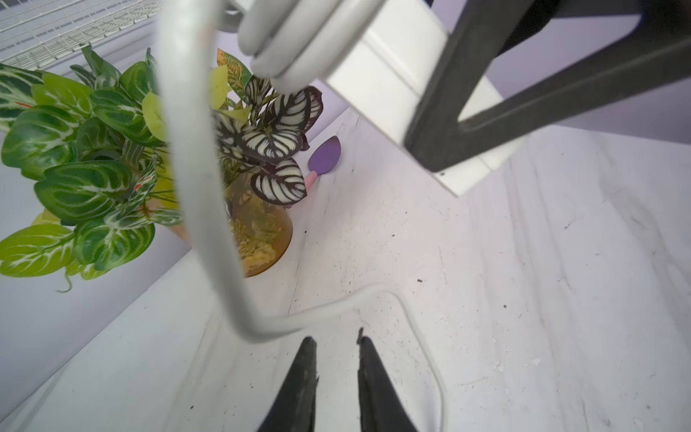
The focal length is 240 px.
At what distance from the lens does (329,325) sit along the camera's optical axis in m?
0.33

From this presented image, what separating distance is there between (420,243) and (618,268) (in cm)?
22.3

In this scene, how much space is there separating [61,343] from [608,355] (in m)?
0.74

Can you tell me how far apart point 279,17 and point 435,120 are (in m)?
0.05

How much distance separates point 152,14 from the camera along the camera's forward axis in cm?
33.9

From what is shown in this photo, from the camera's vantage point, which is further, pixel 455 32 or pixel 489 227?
pixel 489 227

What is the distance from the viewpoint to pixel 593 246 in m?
0.31

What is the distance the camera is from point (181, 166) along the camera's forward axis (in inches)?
2.52

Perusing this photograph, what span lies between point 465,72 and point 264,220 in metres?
0.34

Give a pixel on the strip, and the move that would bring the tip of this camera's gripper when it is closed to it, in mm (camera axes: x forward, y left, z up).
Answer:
[381,75], offset (-27, -12, 87)

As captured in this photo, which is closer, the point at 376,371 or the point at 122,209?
the point at 376,371

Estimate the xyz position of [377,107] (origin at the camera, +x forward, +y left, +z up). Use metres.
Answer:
(0.072, -0.011, 0.029)

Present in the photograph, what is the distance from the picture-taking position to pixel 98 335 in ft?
1.33

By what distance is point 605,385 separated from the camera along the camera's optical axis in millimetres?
228

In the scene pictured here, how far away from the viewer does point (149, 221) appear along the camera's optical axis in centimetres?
19.8

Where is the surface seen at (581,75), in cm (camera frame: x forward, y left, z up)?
(6.1, -6.1, 3.2)

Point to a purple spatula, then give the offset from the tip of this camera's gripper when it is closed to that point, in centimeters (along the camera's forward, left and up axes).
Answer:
[325,153], offset (45.4, 3.4, 17.6)

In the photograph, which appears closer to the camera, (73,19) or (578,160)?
(73,19)

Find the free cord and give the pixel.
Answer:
(201,210)

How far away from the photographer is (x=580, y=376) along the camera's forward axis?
0.774ft
